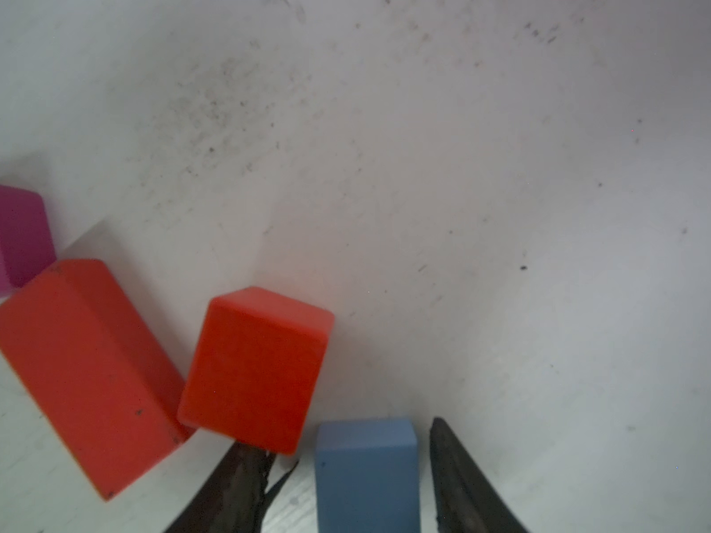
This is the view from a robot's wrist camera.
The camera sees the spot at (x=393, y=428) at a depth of 93 mm.
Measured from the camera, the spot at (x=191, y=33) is 93 mm away.
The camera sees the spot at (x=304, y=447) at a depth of 100 mm.
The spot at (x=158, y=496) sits 101 mm from the camera.
